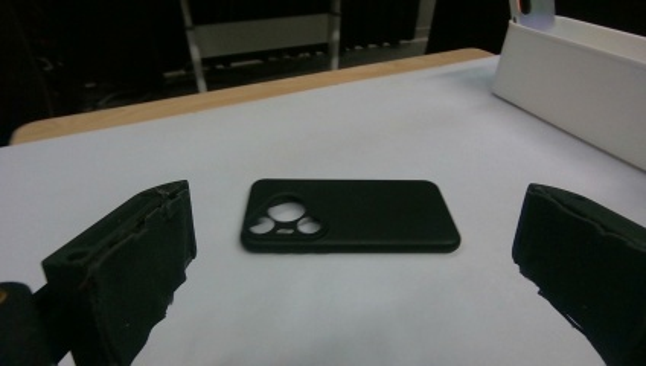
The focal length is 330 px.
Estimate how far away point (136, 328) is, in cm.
6.7
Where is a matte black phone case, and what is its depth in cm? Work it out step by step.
Pixel: (375, 215)
Edge pixels: (246, 216), (450, 216)
Span in pixels = 450 − 246 = 204 px
Physical span ≈ 15.9 cm
Depth = focal length × physical span / span in pixels = 330 × 15.9 / 204 = 25.7 cm
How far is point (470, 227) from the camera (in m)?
0.27
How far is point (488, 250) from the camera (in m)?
0.25
